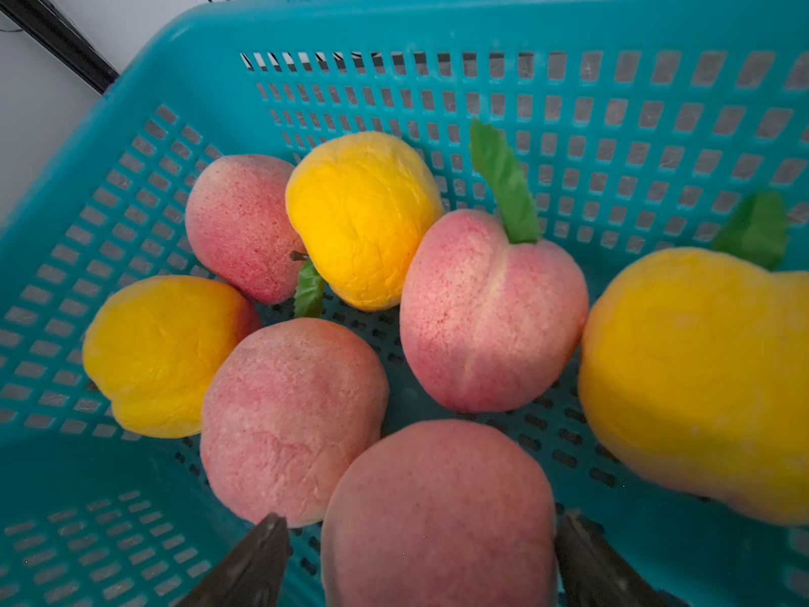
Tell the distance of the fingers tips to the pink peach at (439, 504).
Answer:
7 mm
